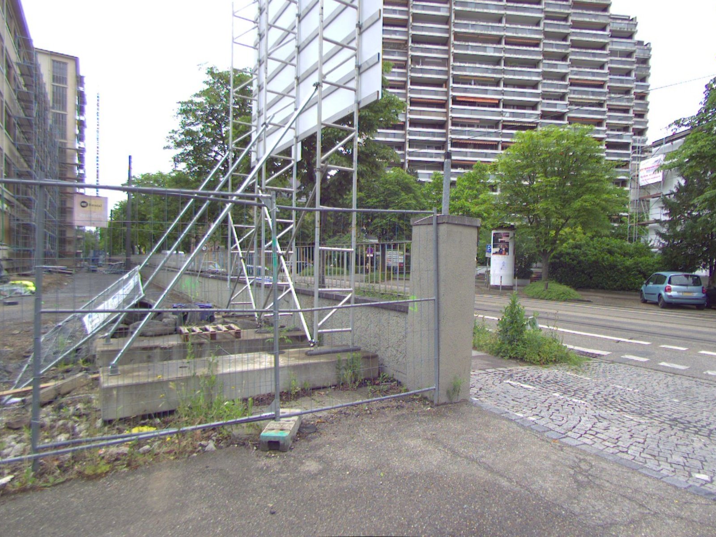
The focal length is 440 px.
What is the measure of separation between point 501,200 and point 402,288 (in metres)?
25.0

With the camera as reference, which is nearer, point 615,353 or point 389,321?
point 389,321

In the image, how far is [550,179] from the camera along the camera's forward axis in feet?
82.2

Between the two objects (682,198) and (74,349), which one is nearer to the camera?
(74,349)

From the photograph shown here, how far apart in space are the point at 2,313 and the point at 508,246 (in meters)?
26.0

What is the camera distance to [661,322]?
40.8 ft

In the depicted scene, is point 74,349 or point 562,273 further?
point 562,273

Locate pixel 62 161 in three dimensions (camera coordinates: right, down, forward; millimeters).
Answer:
(-41760, -14538, 63952)

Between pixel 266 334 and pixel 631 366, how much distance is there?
621 centimetres

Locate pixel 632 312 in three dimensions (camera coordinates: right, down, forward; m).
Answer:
(9.58, 1.47, 15.01)

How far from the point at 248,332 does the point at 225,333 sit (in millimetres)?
409

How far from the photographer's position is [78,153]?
70.2 m

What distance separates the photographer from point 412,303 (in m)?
4.92

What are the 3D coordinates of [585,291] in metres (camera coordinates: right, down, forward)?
(13.77, 1.30, 26.23)

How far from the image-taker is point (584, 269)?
2926 centimetres

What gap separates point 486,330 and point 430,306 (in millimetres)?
6057

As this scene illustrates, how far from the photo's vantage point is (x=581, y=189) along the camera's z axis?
26.5 metres

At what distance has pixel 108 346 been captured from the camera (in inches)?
227

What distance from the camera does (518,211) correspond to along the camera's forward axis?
2789 centimetres

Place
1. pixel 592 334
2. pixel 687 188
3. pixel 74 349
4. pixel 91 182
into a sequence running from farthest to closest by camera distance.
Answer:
1. pixel 687 188
2. pixel 592 334
3. pixel 74 349
4. pixel 91 182

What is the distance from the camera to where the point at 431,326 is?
4642mm

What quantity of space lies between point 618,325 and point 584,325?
34.8 inches

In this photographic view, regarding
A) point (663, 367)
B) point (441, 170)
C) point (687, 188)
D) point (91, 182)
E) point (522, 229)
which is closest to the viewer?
point (91, 182)
